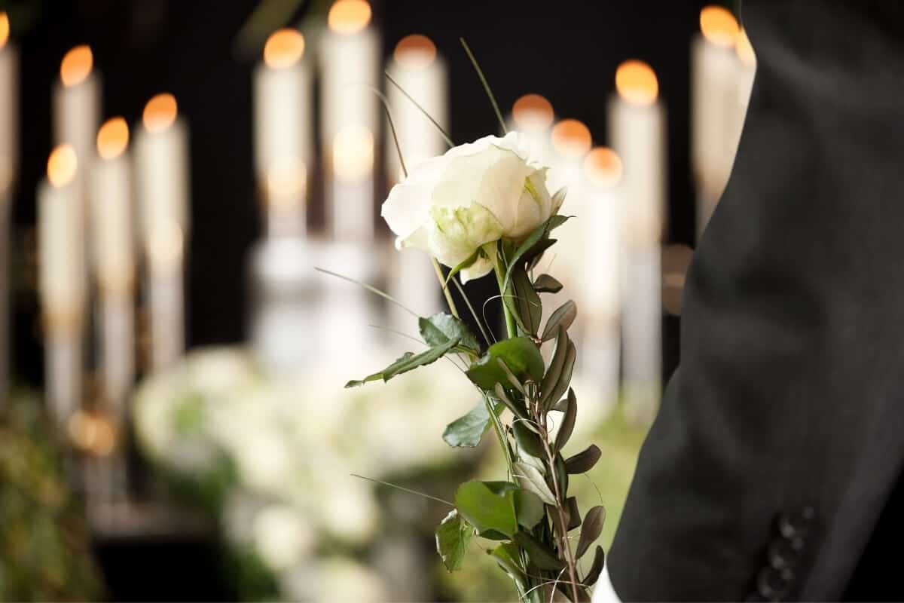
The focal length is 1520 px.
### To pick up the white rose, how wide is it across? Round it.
About 8 centimeters.

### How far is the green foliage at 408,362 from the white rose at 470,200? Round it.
About 9 centimeters.

